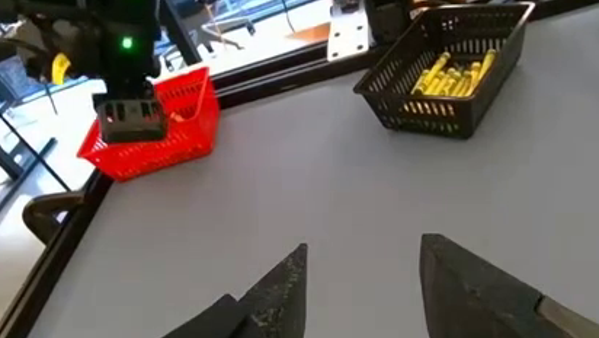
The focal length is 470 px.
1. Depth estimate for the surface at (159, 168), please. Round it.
About 0.55 m
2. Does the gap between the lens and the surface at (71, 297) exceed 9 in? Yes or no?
Yes
